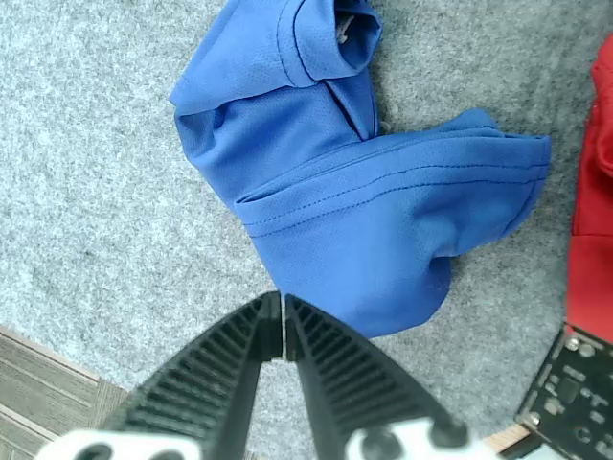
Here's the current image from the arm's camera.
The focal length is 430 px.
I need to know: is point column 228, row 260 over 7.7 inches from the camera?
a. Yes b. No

a

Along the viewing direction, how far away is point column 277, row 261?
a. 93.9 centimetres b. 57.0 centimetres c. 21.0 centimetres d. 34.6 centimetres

c

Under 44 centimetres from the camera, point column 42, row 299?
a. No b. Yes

b

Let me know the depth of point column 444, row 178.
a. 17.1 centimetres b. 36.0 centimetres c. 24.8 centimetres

a

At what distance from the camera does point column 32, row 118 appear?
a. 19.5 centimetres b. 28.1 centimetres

b

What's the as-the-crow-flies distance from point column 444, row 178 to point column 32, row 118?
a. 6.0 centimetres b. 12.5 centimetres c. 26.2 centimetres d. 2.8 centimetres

c

